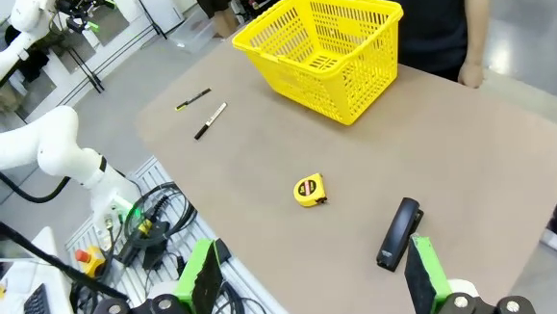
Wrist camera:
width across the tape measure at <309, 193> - 59 millimeters
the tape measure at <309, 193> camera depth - 661 millimeters
